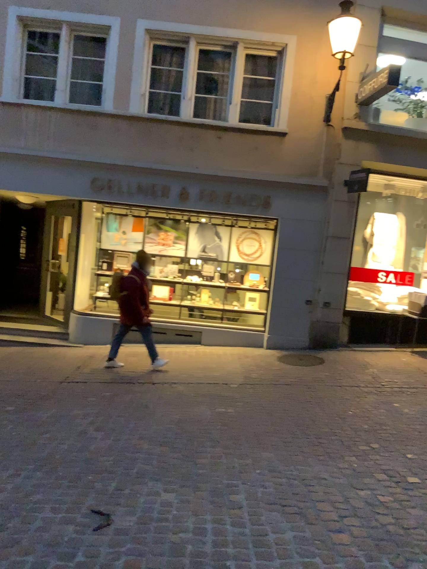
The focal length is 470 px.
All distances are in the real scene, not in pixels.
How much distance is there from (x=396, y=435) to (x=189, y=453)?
185 centimetres

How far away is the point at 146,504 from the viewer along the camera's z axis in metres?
2.79

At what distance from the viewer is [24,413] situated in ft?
14.9

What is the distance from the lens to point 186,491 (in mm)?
2975

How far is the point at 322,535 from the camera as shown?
2523 mm

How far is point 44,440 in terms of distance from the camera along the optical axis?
150 inches

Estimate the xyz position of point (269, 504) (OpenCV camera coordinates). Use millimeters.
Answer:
(338, 1356, 2834)

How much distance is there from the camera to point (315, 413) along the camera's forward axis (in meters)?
4.72

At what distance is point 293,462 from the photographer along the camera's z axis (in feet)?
11.5

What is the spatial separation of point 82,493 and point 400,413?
10.8ft

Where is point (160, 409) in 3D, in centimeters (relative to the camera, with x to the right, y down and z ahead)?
(-53, 132, 479)

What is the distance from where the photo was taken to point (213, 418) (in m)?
4.55

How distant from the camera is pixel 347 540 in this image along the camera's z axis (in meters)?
2.48

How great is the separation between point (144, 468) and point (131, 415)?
1.25 meters

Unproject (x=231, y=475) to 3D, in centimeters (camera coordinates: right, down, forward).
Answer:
(13, 135, 323)
